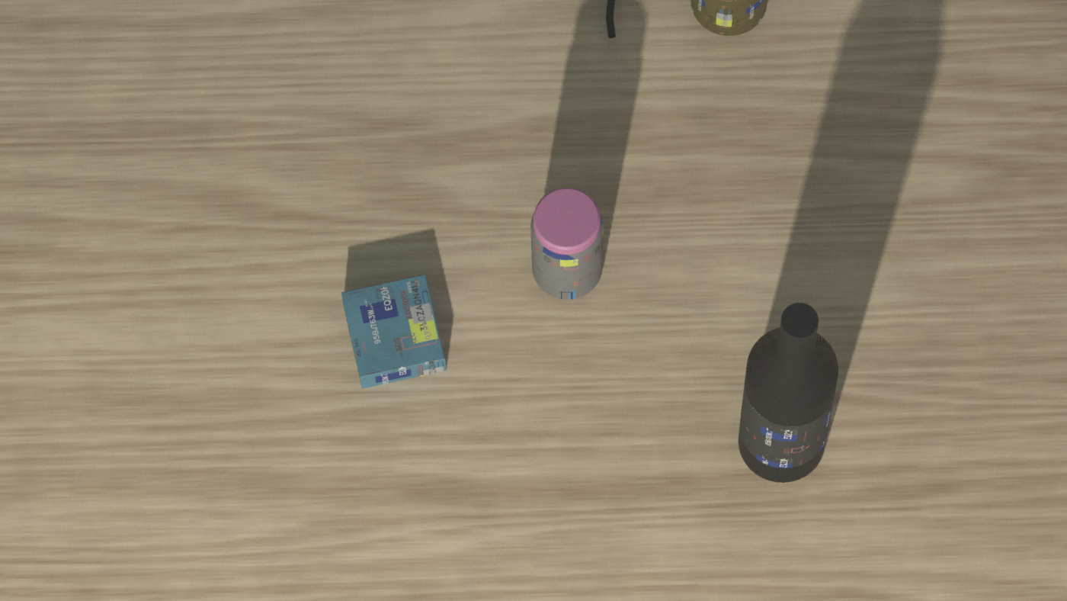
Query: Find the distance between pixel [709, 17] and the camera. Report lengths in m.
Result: 3.47 m.
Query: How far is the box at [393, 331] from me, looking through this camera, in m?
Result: 3.37 m.
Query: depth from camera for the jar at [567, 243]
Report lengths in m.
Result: 3.30 m.
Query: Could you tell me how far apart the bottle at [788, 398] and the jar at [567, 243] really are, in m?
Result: 0.26 m.
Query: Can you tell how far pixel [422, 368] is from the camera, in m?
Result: 3.37 m.
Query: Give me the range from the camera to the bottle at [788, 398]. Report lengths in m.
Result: 3.16 m.
